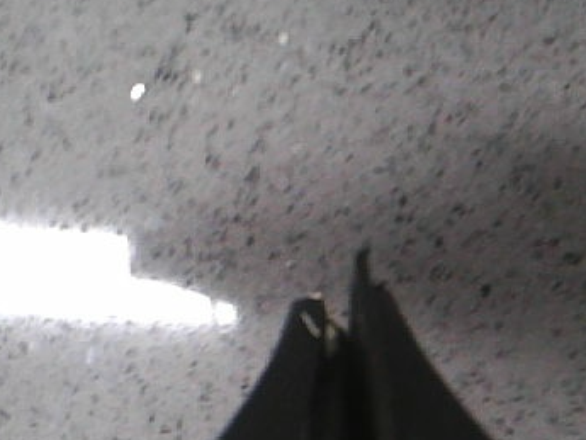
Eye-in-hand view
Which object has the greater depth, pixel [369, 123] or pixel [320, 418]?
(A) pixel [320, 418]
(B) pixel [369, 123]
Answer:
B
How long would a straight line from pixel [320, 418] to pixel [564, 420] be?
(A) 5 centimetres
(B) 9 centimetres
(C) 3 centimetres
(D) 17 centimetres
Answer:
D
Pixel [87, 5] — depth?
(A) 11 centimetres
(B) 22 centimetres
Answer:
B
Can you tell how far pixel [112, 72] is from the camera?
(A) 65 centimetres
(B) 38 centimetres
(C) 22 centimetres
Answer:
C
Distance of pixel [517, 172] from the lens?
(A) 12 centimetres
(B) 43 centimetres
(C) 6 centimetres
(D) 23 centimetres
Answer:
D
